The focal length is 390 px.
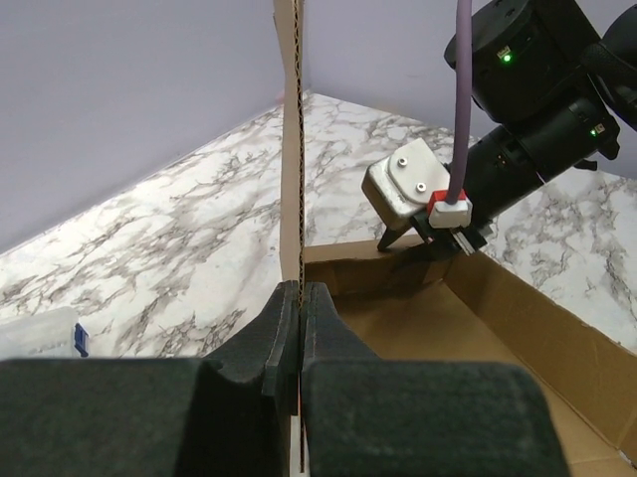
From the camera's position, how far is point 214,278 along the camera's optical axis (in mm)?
480

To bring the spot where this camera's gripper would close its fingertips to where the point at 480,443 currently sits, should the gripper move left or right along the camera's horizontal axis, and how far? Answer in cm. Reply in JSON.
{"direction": "right", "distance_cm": 1.9}

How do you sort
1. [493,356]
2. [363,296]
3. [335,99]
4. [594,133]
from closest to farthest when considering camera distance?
[594,133], [493,356], [363,296], [335,99]

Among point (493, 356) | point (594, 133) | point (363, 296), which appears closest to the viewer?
point (594, 133)

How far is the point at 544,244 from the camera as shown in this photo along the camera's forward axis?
517 mm

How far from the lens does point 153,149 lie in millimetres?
657

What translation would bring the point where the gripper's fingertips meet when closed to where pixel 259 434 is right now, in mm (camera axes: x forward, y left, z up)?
(-91, 3, -10)

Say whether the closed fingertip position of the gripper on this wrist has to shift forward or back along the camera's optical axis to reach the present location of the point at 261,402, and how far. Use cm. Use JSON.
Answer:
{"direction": "back", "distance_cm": 9.2}

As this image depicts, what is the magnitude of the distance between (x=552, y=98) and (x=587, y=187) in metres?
0.459

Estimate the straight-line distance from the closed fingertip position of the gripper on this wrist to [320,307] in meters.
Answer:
0.035

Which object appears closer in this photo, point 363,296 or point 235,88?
point 363,296

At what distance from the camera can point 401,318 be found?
0.411 meters

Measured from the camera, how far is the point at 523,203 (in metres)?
0.584

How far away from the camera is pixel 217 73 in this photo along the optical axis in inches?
27.72

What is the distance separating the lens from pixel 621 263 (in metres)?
0.490

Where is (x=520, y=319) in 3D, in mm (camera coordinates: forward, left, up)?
(363, -185, -71)

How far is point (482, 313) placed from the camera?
15.92 inches

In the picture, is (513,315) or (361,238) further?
(361,238)

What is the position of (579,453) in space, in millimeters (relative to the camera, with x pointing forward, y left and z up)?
(290, -194, -159)

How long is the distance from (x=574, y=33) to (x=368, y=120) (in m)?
0.586

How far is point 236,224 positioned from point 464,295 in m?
0.319

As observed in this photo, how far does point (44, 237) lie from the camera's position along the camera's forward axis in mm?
543

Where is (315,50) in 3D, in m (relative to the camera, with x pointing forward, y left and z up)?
(0.875, 0.016, 0.436)

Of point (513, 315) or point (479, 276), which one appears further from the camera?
point (479, 276)

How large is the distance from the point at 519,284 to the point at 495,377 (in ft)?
1.228

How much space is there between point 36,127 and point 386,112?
613 millimetres

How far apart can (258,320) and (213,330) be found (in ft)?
1.128
